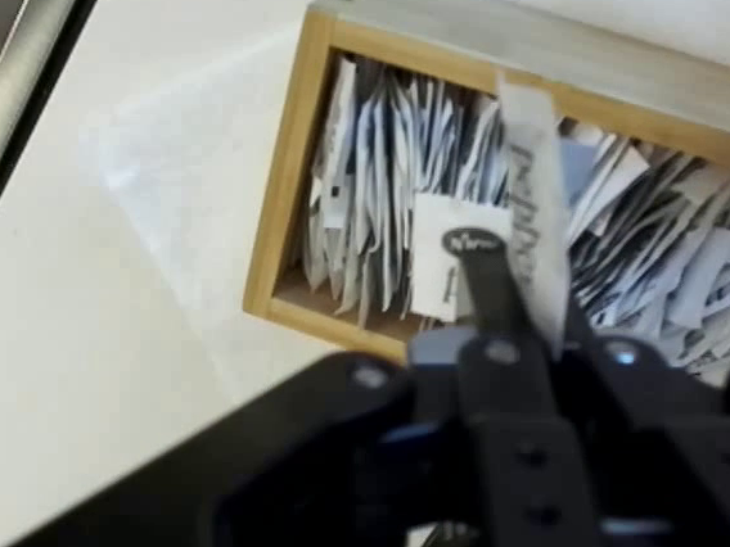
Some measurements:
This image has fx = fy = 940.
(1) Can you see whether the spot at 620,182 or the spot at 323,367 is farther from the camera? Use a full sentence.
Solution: Comparing how far the spot at 620,182 and the spot at 323,367 are from the camera, the farther is the spot at 620,182.
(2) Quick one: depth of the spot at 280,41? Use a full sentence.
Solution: In this image, the depth of the spot at 280,41 is roughly 29.1 centimetres.
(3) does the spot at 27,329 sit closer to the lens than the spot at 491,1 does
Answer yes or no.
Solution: no
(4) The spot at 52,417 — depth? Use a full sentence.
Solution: From where the picture was taken, the spot at 52,417 is about 38.8 centimetres away.
